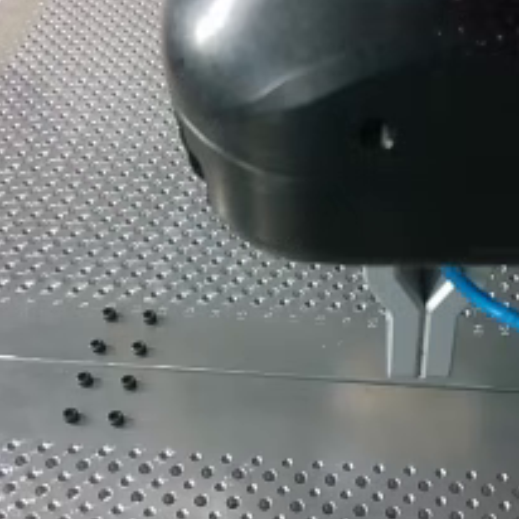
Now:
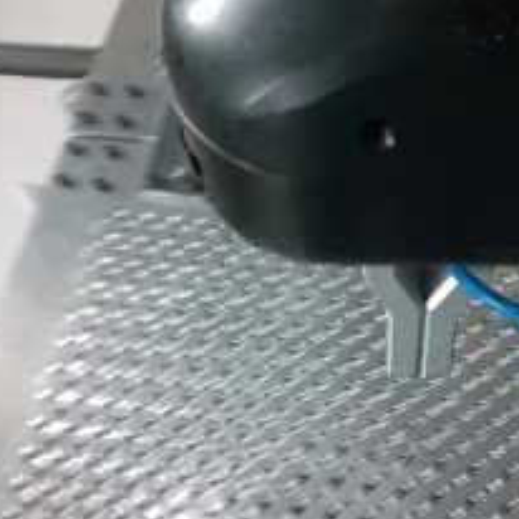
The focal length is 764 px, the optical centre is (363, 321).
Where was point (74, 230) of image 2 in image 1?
out of view
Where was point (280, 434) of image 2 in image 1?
out of view
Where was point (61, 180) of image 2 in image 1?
out of view
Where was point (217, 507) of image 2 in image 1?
out of view
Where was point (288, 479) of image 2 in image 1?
out of view
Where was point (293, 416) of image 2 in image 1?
out of view
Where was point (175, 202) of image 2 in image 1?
out of view
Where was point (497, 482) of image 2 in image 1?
out of view
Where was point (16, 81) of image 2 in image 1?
out of view
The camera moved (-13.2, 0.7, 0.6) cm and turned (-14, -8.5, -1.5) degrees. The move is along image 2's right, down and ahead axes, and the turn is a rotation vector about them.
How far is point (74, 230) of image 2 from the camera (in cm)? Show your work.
Match in image 1: out of view, so can't triangulate
Estimated depth ≈ 55.0 cm
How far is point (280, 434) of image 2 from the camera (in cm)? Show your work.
Match in image 1: out of view, so can't triangulate
Estimated depth ≈ 46.6 cm
